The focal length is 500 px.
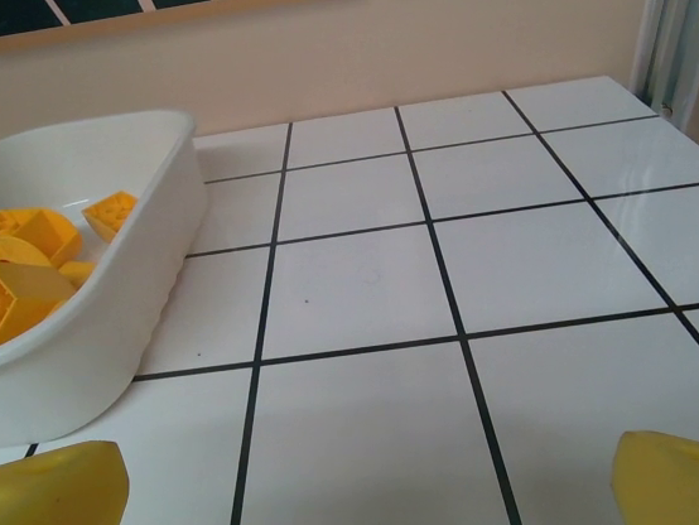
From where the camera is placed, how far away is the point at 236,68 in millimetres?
448

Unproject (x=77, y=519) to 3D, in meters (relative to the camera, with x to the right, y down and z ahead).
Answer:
(-0.044, 0.041, 0.078)

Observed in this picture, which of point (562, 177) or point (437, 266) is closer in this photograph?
point (437, 266)

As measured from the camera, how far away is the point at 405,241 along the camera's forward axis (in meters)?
0.302

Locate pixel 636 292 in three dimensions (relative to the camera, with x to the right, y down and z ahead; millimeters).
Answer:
(141, 15, 242)

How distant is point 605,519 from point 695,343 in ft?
0.318

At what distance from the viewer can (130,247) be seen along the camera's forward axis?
23.0 centimetres

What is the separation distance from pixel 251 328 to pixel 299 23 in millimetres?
290

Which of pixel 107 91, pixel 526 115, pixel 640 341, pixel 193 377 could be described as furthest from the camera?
pixel 107 91

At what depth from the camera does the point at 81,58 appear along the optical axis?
17.25 inches

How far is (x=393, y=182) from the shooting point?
1.184 ft

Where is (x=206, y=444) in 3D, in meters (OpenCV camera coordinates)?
(-0.061, 0.077, 0.209)

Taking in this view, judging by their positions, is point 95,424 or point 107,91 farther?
point 107,91

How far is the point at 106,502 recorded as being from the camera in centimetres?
8.7

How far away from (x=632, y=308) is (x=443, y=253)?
0.331ft

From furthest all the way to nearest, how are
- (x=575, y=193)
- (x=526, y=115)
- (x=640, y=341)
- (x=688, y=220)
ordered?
(x=526, y=115), (x=575, y=193), (x=688, y=220), (x=640, y=341)

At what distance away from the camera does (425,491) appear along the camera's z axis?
0.179m

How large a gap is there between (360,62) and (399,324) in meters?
0.290

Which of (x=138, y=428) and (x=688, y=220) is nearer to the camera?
(x=138, y=428)

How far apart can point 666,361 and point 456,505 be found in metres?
0.112

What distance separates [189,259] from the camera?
32.0 centimetres

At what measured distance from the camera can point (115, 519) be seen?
89 millimetres

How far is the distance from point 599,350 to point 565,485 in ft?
0.226
